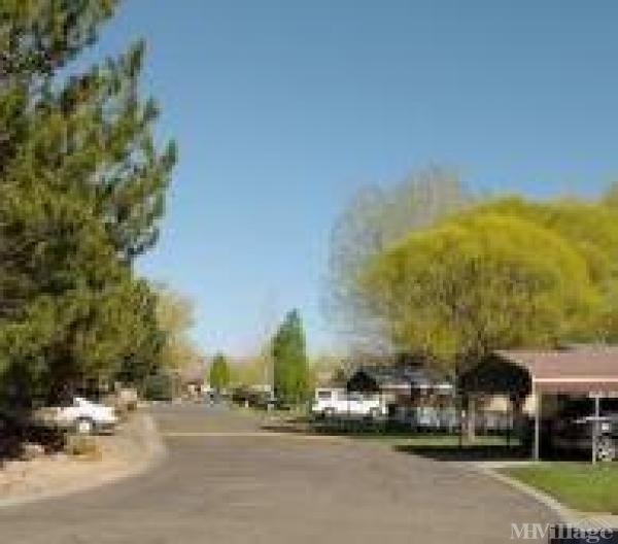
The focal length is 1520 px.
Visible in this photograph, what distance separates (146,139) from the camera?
107ft

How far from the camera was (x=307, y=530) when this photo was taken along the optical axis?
826 inches

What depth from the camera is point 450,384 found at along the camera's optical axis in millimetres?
67875

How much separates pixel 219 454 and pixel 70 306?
43.3ft

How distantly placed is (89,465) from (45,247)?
20.8 ft

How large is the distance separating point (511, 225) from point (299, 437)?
442 inches

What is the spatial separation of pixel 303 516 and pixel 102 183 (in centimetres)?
1207

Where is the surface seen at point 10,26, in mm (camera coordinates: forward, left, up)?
(29031, 5692, 4689)

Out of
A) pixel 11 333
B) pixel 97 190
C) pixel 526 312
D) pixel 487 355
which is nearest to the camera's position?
pixel 11 333

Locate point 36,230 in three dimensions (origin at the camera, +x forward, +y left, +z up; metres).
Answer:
(28.47, 5.10, 0.78)

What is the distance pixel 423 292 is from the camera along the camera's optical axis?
182ft

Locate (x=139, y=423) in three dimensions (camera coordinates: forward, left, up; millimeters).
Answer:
(61281, 6827, -6121)

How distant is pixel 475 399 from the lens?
58562 mm

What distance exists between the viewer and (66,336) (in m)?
29.6

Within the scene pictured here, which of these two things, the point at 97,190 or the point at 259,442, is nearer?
the point at 97,190

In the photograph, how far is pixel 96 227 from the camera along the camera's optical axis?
29.5m

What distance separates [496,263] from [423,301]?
3.12m

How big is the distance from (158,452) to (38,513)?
1817 centimetres

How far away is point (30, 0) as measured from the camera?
94.5ft

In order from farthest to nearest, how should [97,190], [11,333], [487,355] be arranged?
1. [487,355]
2. [97,190]
3. [11,333]

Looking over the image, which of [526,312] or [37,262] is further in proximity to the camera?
[526,312]

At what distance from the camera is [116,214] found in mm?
33531

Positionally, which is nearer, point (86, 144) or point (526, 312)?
point (86, 144)
